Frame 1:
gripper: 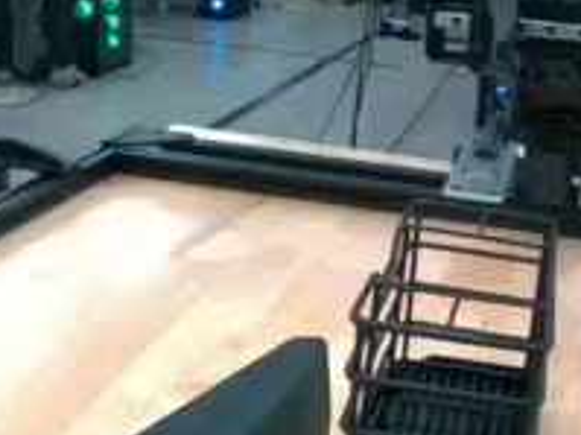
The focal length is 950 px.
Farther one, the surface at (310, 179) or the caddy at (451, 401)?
surface at (310, 179)
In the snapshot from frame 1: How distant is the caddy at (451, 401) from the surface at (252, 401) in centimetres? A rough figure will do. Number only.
37
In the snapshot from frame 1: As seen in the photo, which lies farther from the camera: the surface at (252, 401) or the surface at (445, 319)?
surface at (445, 319)
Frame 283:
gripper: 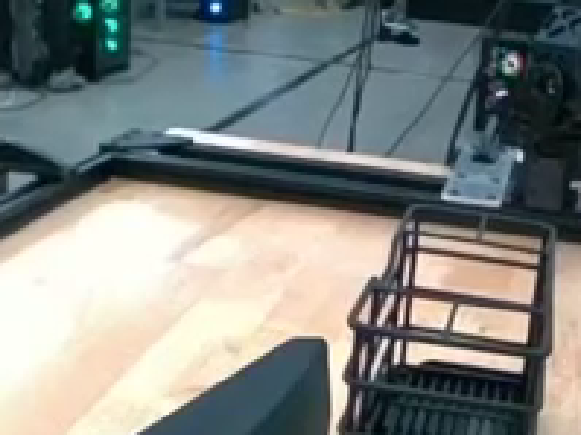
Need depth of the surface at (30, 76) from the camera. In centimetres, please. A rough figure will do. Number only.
454
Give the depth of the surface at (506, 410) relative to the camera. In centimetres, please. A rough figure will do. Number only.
40
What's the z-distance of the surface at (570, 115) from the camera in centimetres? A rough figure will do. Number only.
71
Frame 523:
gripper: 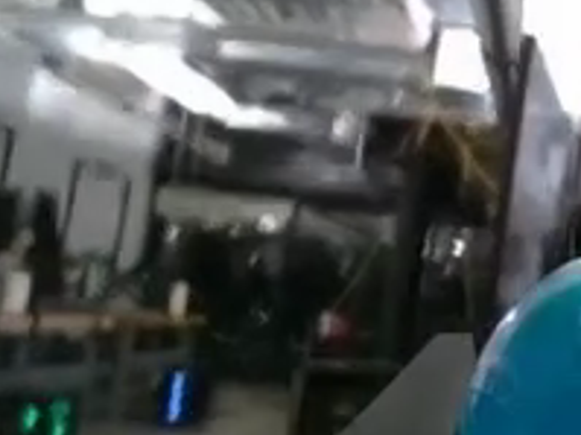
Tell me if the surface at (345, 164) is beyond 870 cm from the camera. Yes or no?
No
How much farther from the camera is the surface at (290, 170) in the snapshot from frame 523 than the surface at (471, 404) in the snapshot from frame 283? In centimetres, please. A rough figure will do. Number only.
525
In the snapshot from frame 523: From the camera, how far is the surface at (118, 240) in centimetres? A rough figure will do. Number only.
560
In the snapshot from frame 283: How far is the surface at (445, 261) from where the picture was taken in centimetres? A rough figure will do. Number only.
66
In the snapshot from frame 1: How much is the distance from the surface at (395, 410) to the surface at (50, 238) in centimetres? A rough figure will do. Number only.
32
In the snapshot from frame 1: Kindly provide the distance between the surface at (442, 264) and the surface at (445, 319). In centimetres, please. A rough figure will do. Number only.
9
